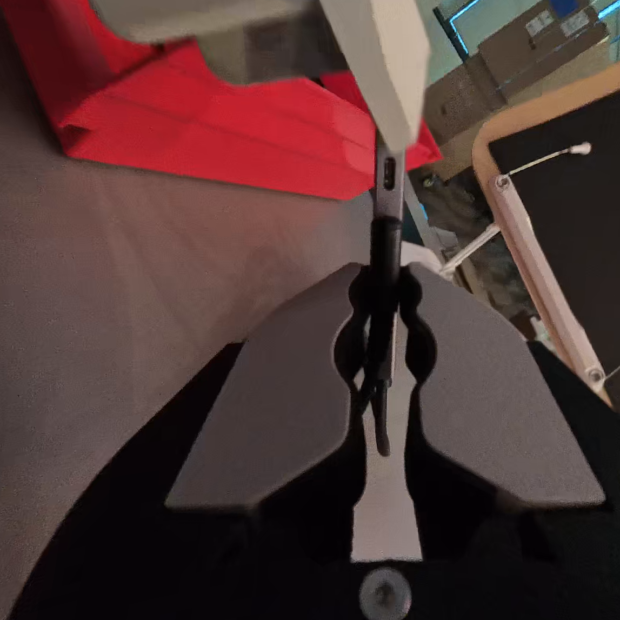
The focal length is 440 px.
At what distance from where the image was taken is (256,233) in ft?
1.000

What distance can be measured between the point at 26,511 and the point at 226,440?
0.374ft

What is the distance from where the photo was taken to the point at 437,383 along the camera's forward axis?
0.083 metres

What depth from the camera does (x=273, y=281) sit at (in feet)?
0.973

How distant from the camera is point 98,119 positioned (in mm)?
191

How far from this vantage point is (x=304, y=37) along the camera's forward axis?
13.1 cm

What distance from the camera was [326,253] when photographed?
1.192 feet

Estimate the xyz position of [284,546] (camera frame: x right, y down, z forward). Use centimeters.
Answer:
(-0.2, 3.2, 6.1)

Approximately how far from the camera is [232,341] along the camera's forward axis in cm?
24.9

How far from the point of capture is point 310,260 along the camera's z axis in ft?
1.120

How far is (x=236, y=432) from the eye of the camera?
80 mm

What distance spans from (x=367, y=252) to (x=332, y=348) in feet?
1.134

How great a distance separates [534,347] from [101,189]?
0.696ft

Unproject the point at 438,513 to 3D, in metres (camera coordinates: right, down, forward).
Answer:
(0.023, 0.035, 0.074)

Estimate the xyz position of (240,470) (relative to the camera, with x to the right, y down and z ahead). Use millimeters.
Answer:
(-10, 25, 73)
